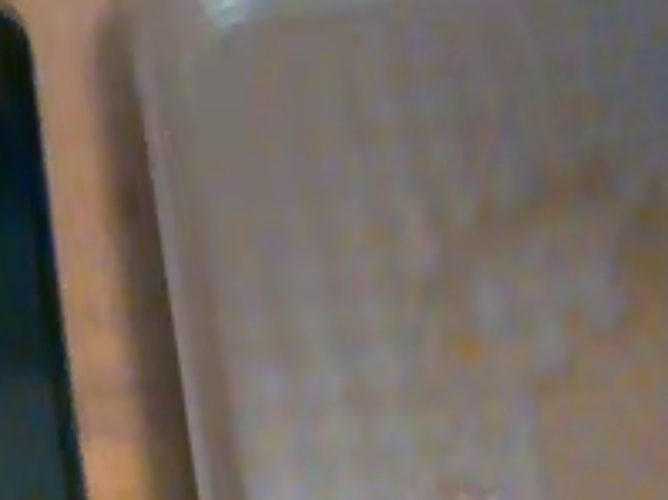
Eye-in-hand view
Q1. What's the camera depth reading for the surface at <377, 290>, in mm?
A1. Roughly 349 mm

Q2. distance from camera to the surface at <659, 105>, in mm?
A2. Roughly 390 mm

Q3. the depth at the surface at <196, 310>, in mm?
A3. Roughly 338 mm

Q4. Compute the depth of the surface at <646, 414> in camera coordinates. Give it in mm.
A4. Roughly 345 mm

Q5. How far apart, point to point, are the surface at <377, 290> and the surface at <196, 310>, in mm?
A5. Roughly 57 mm

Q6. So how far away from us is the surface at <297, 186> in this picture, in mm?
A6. Roughly 360 mm

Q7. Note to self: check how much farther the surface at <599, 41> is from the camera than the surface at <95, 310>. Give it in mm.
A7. Roughly 61 mm

